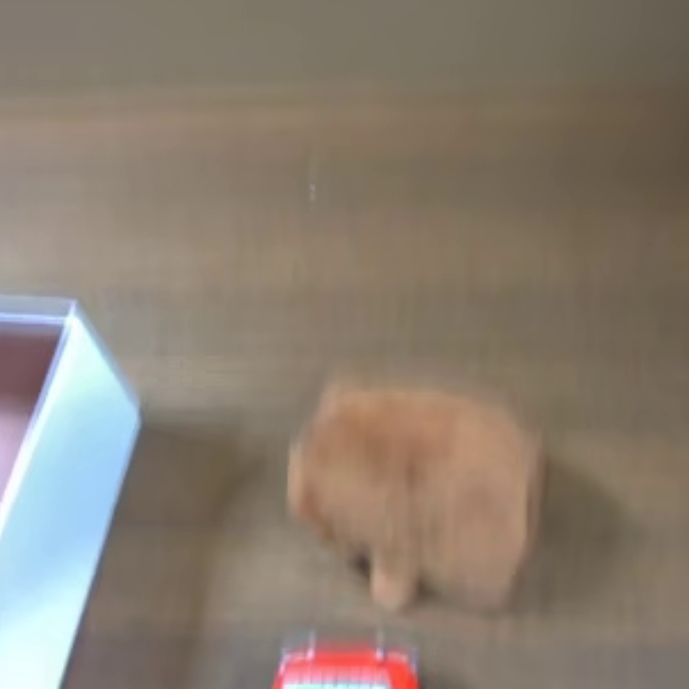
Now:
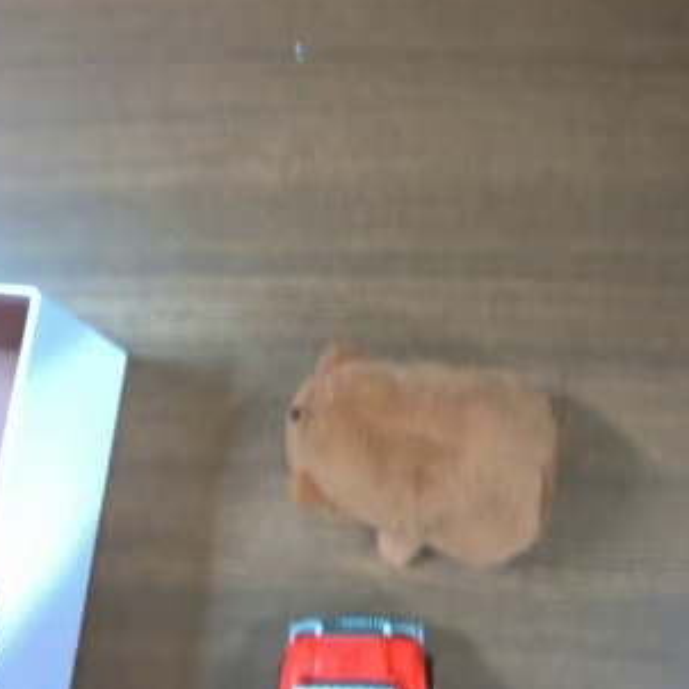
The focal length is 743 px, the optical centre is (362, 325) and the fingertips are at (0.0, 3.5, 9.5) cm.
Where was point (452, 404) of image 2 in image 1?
[443, 412]
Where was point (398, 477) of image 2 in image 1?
[393, 476]
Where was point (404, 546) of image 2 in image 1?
[398, 581]
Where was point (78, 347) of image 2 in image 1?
[100, 386]
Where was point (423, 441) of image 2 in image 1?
[416, 440]
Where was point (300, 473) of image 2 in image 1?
[300, 490]
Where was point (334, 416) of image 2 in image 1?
[335, 426]
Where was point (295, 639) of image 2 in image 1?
[287, 660]
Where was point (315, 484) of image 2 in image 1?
[314, 494]
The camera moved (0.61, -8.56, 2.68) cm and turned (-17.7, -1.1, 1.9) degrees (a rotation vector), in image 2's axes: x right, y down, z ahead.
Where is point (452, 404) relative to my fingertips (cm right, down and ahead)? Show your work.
In image 1: (443, 412)
Lens distortion: small
Without the rotation = (443, 412) rotated by (17.7, 1.1, -1.9) degrees = (458, 177)
Parallax in y = 177 - 404 = -227 px
Pixels from centre = 177 - 325 = -148 px
Depth = (focal length * move down - pixels from centre * move ahead) / parallax = (743 * (-8.56) - (-148) * 2.68) / (-227) = (-6360.08 - (-396.64)) / (-227) = -5963.44 / (-227) = 26.3 cm
Right of the camera = (x - centre x) * depth / focal length = (452 - 362) * 26.3 / 743 = 3.2 cm
Down from the camera = (y - centre y) * depth / focal length = (404 - 325) * 26.3 / 743 = 2.8 cm
Offset = (right, down, depth) - fingertips = (3.2, 2.8, 26.3) - (0.0, 3.5, 9.5) = (3.2, -0.7, 16.8) cm
Would the fingertips close on that exact spot? no
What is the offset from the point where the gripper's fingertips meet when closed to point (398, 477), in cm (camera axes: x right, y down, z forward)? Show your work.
In image 1: (393, 476)
Lens distortion: small
Without the rotation = (393, 476) rotated by (17.7, 1.1, -1.9) degrees = (408, 243)
Parallax in y = 243 - 477 = -234 px
Pixels from centre = 243 - 325 = -82 px
Depth = (focal length * move down - pixels from centre * move ahead) / parallax = (743 * (-8.56) - (-82) * 2.68) / (-234) = (-6360.08 - (-219.76)) / (-234) = -6140.32 / (-234) = 26.2 cm
Right of the camera = (x - centre x) * depth / focal length = (398 - 362) * 26.2 / 743 = 1.3 cm
Down from the camera = (y - centre y) * depth / focal length = (477 - 325) * 26.2 / 743 = 5.4 cm
Offset = (right, down, depth) - fingertips = (1.3, 5.4, 26.2) - (0.0, 3.5, 9.5) = (1.3, 1.9, 16.7) cm
Would the fingertips close on that exact spot? no
